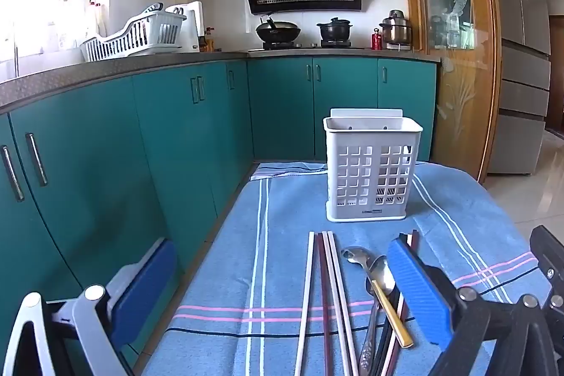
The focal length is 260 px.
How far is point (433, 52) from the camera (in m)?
1.497
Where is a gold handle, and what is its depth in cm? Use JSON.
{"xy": [394, 319], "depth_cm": 21.8}
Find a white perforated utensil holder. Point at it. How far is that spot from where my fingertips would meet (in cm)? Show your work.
Where the fingertips would meet: at (280, 232), depth ≈ 13.1 cm
White perforated utensil holder: at (372, 168), depth ≈ 36.5 cm
Forward = object depth − fingertip depth = 36.5 − 13.1 = 23.4 cm
Right of the fingertips ≈ 13.4 cm
Down from the fingertips ≈ -3.1 cm
Straight-line distance = √(forward² + right² + down²) = √(23.4² + 13.4² + (-3.1)²) = 27.1 cm
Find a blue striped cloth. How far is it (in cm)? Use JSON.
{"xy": [281, 218], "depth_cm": 42.9}
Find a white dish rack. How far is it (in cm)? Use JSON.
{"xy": [133, 37], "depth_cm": 73.1}
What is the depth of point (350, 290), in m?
0.278
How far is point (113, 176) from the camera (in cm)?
52.2
